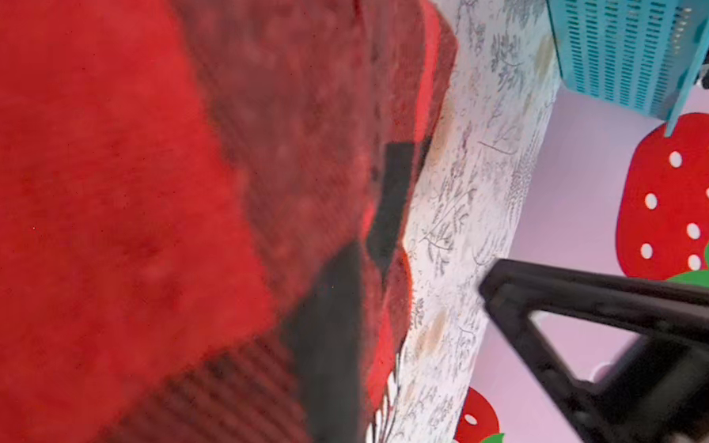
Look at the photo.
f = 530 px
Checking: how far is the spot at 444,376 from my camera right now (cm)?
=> around 50.8 cm
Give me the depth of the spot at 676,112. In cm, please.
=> around 57.7 cm
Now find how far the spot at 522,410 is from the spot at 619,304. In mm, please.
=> around 553 mm
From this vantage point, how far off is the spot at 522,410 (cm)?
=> around 71.6 cm
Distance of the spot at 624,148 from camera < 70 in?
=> yes
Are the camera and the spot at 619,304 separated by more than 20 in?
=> no
